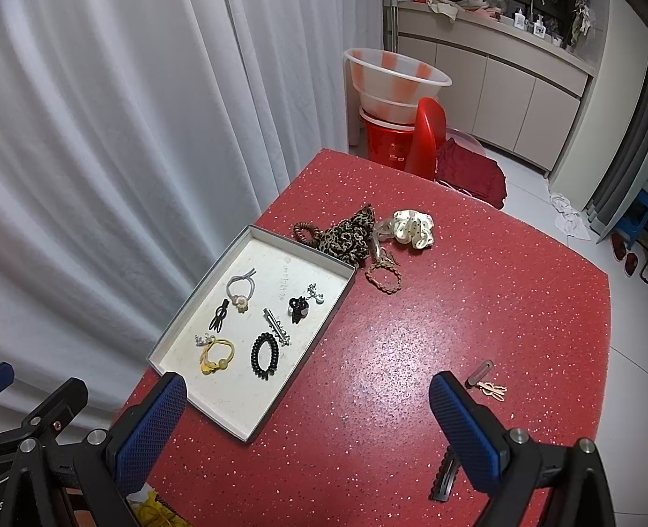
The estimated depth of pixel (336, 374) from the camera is 15 in.
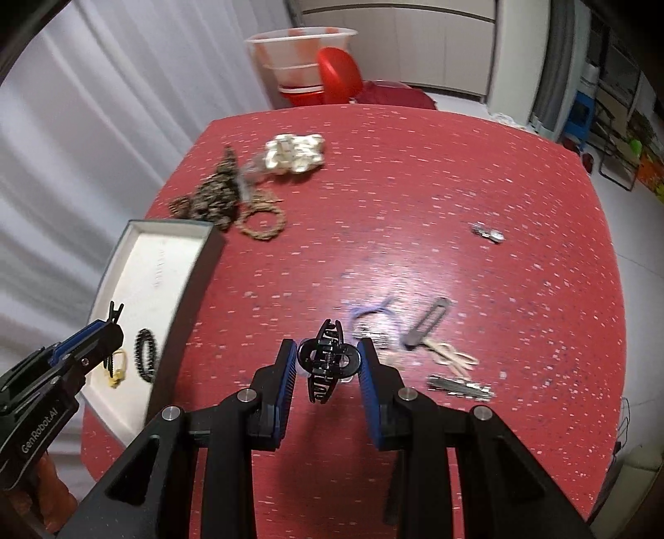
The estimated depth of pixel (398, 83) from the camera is 44 in.
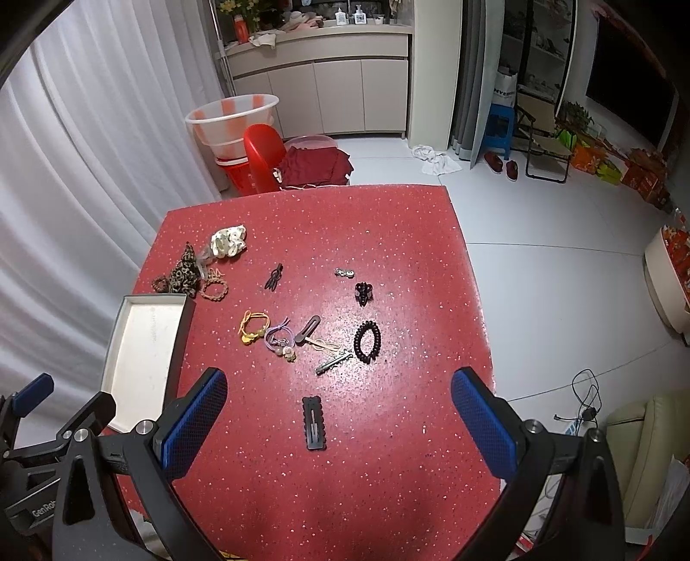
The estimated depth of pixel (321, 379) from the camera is 15 in.
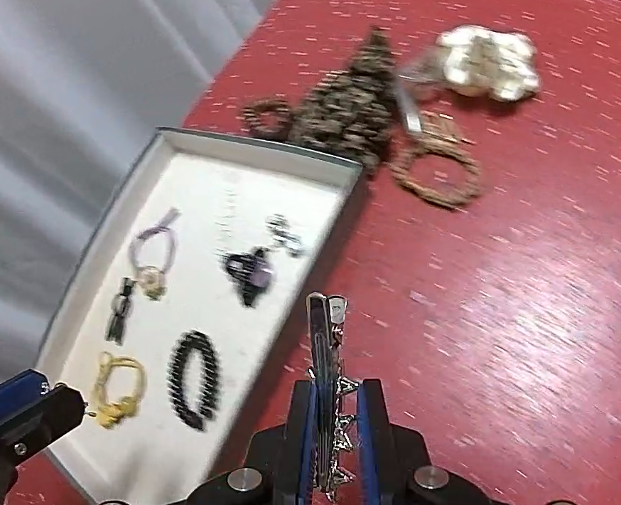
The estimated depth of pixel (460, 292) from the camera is 10 in.
